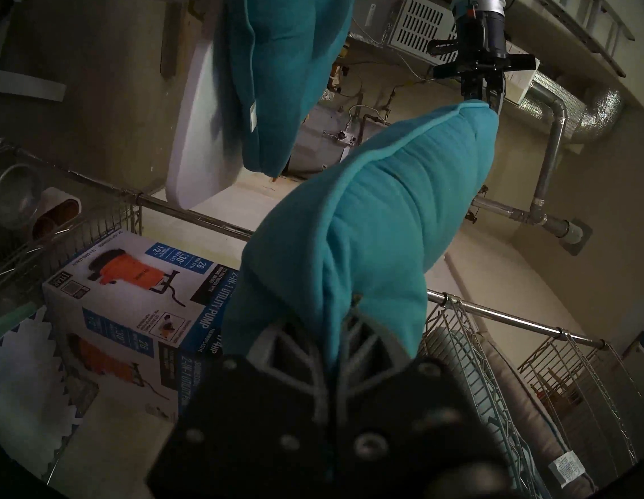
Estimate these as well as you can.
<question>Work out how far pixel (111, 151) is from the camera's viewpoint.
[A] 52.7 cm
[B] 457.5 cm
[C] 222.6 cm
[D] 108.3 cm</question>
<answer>D</answer>
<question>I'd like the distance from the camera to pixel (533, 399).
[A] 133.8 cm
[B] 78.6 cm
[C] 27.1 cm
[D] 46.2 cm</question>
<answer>D</answer>
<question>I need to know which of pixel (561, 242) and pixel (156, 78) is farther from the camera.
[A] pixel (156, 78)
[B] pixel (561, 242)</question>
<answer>B</answer>
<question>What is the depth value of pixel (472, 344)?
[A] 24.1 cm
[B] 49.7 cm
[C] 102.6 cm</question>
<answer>B</answer>
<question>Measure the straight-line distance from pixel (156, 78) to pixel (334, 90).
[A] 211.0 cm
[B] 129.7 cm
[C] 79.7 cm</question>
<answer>B</answer>
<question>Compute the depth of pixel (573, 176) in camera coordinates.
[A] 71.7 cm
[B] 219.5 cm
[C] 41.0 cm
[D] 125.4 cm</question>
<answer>B</answer>
